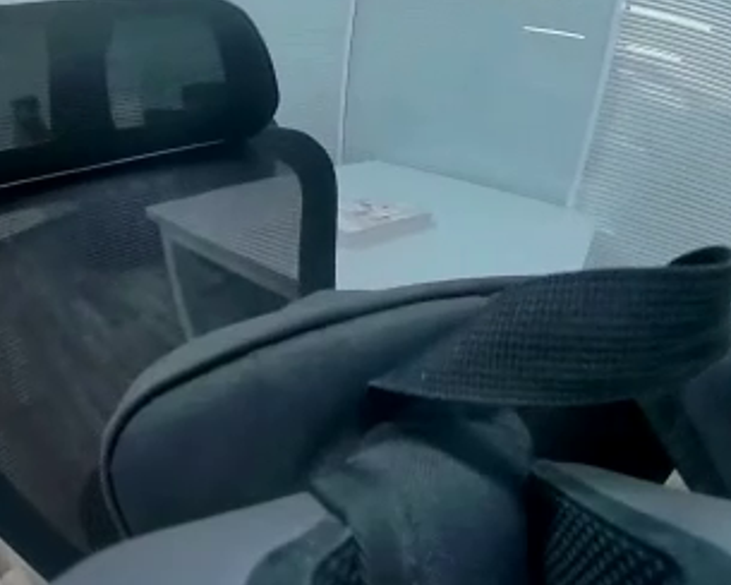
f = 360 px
Prompt: What depth does the camera see the surface at [681, 415] at?
Response: 0.08 m

Prompt: Of the surface at [662, 240] and the surface at [662, 97], which lies nearer to the camera?
Response: the surface at [662, 97]

Prompt: Please tell me the depth of the surface at [564, 32] as seen from the camera.
Response: 0.91 m

